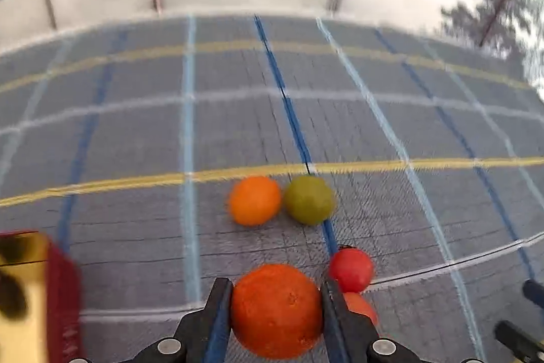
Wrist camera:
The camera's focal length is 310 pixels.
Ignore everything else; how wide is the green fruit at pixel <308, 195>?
3.4 cm.

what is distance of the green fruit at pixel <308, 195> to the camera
21.5 cm.

